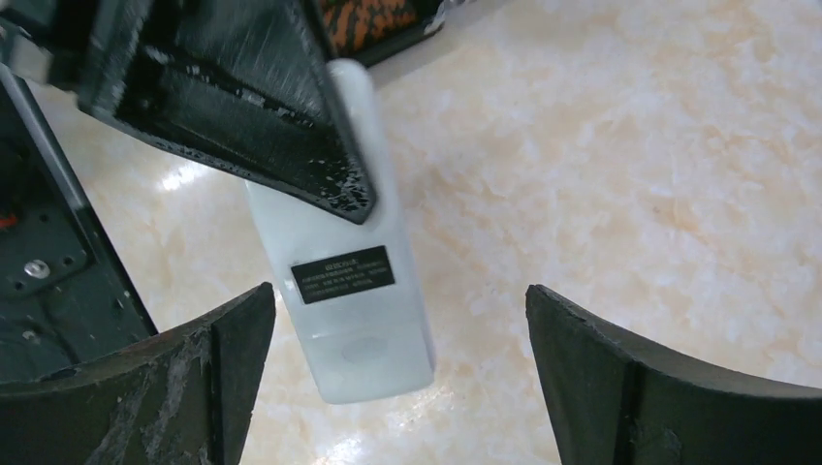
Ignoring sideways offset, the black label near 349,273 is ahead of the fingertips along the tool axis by 1.0cm.
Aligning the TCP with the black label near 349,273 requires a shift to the left.
